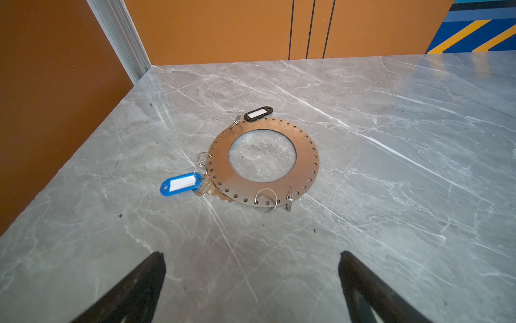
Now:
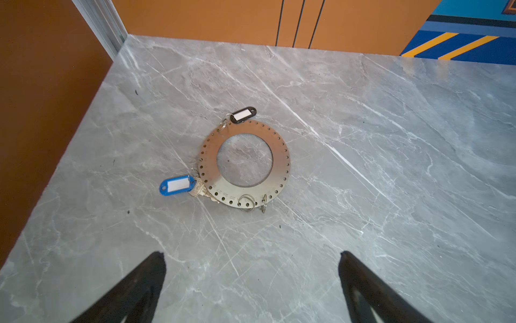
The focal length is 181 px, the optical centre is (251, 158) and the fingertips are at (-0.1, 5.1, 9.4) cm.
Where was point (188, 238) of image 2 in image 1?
[189, 247]
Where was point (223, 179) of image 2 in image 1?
[236, 175]
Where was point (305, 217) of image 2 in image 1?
[350, 218]
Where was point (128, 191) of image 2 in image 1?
[125, 193]
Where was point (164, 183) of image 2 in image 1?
[166, 182]
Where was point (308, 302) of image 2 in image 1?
out of view
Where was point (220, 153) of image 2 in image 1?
[232, 150]
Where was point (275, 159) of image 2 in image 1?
[298, 152]
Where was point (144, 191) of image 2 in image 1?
[143, 192]
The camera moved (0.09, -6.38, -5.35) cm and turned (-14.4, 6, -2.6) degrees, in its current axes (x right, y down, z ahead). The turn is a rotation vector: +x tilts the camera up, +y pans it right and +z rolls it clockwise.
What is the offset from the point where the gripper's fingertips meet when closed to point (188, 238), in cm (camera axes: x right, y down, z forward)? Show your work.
In image 1: (189, 247)
Lens distortion: small
With the camera's turn undone = (189, 247) rotated by (14.4, -6, 2.6) degrees = (170, 195)
Disparity in y = 195 - 238 = -43 px
Pixels from centre = 195 - 158 = 37 px
Depth = (focal length * move down - pixels from centre * move ahead) / disparity = (181 * (-6.38) - 37 * (-5.35)) / (-43) = (-1154.78 - (-197.95)) / (-43) = -956.83 / (-43) = 22.3 cm
Right of the camera ≈ -7.8 cm
Down from the camera ≈ 9.3 cm
From the fingertips = (right, down, depth) - fingertips = (-7.8, 9.3, 22.3) - (-0.1, 5.1, 9.4) = (-7.7, 4.2, 12.9) cm
Between the fingers? no
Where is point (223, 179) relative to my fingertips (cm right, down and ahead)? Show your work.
In image 1: (236, 175)
Lens distortion: small
With the camera's turn undone = (236, 175) rotated by (14.4, -6, 2.6) degrees = (217, 128)
Disparity in y = 128 - 179 = -51 px
Pixels from centre = 128 - 158 = -30 px
Depth = (focal length * move down - pixels from centre * move ahead) / disparity = (181 * (-6.38) - (-30) * (-5.35)) / (-51) = (-1154.78 - 160.5) / (-51) = -1315.28 / (-51) = 25.8 cm
Right of the camera ≈ -4.0 cm
Down from the camera ≈ 2.8 cm
From the fingertips = (right, down, depth) - fingertips = (-4.0, 2.8, 25.8) - (-0.1, 5.1, 9.4) = (-3.9, -2.3, 16.4) cm
Between the fingers? no
